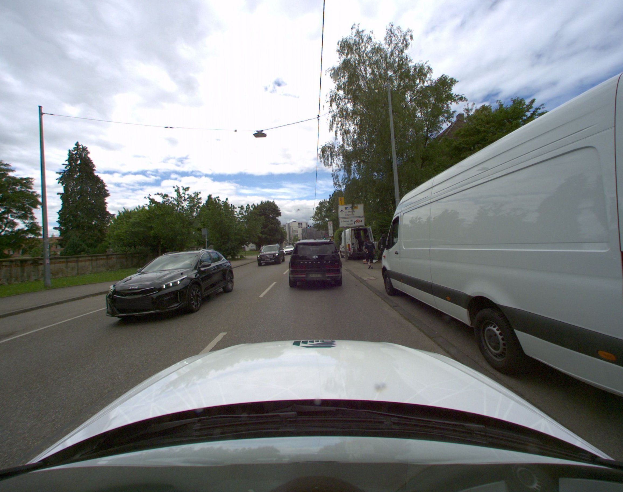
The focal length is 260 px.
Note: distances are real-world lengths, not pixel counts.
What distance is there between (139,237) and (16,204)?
25.4 meters

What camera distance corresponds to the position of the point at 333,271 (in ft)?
28.1

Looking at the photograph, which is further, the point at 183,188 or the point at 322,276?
the point at 183,188

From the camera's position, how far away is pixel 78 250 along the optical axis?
2549 cm

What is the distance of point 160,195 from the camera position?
60.4 ft

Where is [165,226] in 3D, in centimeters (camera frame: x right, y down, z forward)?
(-1093, -143, 1944)

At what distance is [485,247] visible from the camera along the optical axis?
9.80 feet

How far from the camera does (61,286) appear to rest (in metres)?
12.1

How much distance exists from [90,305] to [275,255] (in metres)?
13.5

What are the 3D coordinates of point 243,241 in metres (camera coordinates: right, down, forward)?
(-8.61, -0.57, 33.05)

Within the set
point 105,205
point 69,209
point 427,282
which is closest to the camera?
point 427,282

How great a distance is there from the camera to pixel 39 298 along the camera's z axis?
9.57 meters

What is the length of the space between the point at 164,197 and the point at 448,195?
63.3 feet

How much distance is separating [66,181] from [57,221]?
6.27 metres

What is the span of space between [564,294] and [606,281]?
1.08ft

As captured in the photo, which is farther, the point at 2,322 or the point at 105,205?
the point at 105,205

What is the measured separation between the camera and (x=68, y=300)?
927 centimetres

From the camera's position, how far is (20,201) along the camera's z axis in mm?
35481

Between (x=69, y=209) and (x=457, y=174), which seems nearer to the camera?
(x=457, y=174)

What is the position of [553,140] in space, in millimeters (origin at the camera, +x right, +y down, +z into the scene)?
(2018, -867, 2167)

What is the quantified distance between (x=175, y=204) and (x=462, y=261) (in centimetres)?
2077

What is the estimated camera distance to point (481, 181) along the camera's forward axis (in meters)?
3.07

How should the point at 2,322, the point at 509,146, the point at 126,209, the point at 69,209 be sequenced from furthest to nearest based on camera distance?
the point at 69,209 → the point at 126,209 → the point at 2,322 → the point at 509,146
